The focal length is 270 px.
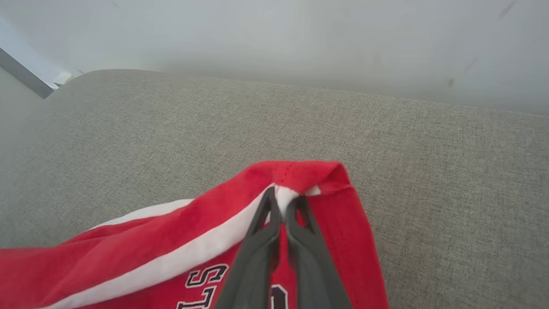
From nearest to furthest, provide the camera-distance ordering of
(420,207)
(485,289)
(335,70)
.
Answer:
(485,289)
(420,207)
(335,70)

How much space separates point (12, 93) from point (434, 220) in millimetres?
1013

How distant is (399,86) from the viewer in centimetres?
27.8

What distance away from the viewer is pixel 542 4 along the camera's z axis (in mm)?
172

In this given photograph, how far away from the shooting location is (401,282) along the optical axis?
0.118 metres

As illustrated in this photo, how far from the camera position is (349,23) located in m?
0.250

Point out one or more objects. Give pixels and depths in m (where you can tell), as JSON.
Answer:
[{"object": "hem", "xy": [298, 174]}, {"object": "pale wall", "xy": [325, 28], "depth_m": 0.266}]

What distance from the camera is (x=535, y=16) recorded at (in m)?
0.180

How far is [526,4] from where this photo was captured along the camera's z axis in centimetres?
17.7

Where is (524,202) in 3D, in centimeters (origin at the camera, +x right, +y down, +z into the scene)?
(13.2, 2.5, 12.7)

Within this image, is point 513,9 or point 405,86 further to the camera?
point 405,86

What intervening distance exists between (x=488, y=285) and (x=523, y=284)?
0.049ft

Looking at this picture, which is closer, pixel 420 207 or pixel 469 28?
pixel 420 207

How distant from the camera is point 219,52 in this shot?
367 millimetres

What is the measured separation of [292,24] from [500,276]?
0.267 m

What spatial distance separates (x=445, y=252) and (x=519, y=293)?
0.106 feet

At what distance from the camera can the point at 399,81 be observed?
0.905 feet

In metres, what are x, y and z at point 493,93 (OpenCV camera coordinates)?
(0.210, -0.059, 0.239)
